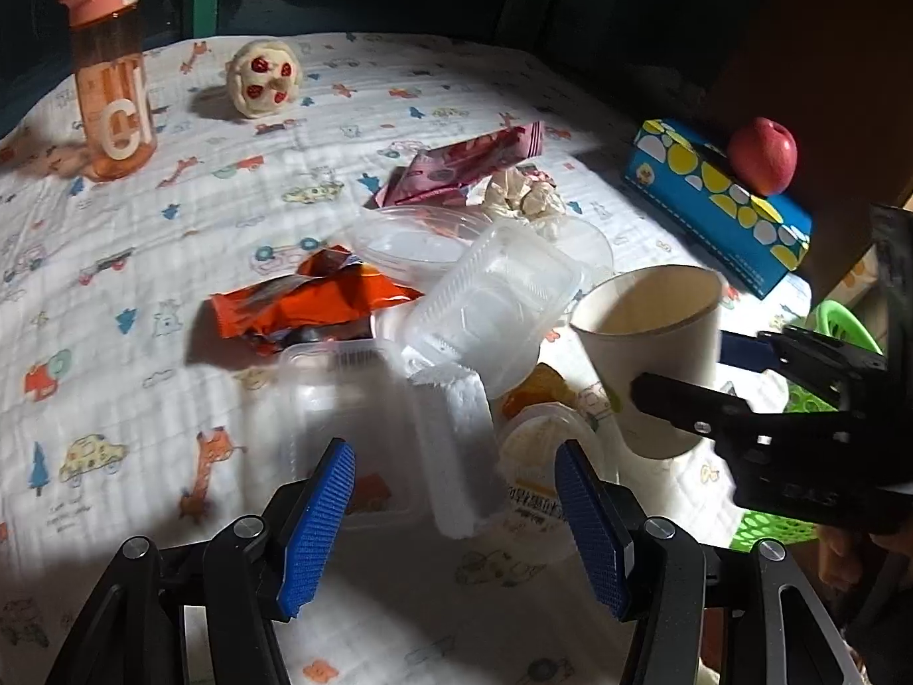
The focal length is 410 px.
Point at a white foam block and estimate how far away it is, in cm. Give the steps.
Pixel: (453, 418)
Edges: (421, 457), (496, 442)
Size in pixels = √((496 - 421)² + (457 - 442)²) = 76 px
Physical size ≈ 2.9 cm
Depth = focal length · physical size / size in pixels = 410 · 2.9 / 76 = 15.6 cm
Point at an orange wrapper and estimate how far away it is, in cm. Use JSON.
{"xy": [332, 295], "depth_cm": 19.9}
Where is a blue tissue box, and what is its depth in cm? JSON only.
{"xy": [759, 235], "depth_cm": 31.8}
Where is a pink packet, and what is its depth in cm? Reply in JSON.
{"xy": [438, 175], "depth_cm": 29.0}
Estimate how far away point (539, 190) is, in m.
0.28
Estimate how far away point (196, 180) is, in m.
0.28
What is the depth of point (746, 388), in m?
0.27
